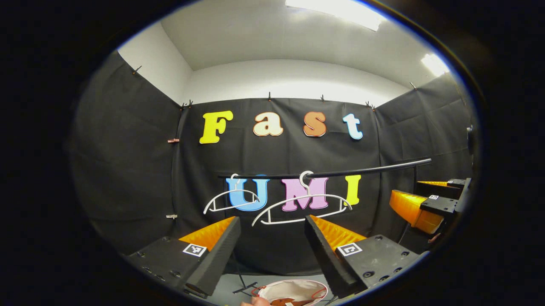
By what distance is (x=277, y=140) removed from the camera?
108.6 cm

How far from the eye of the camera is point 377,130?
1.044 meters

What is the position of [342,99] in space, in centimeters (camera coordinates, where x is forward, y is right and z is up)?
(117.4, 73.6, 65.9)

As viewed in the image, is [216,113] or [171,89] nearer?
[216,113]

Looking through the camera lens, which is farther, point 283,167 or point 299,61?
point 299,61

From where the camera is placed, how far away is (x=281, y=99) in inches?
46.75

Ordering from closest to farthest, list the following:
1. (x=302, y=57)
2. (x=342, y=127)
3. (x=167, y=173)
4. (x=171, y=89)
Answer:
(x=167, y=173) → (x=342, y=127) → (x=171, y=89) → (x=302, y=57)

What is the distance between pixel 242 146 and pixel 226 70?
75.61 inches

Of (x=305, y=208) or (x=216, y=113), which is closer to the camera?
(x=305, y=208)

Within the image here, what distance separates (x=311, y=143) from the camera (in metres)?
1.071

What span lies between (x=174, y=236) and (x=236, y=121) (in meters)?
1.319

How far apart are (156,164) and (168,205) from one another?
1.289ft

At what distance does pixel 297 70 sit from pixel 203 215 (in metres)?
2.520

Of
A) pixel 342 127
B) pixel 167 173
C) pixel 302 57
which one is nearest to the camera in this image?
pixel 167 173

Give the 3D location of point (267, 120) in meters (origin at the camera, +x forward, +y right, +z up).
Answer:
(1.134, -0.042, 0.344)

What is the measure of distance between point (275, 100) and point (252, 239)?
4.572 ft

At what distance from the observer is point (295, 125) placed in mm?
1112

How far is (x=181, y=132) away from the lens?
3.568 feet

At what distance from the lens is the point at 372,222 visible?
2.928 feet

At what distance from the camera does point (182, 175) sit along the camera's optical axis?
0.981 m

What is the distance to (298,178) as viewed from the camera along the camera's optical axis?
476mm

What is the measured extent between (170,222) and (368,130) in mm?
2020

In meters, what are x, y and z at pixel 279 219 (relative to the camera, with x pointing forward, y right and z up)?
(0.913, 0.059, -0.548)
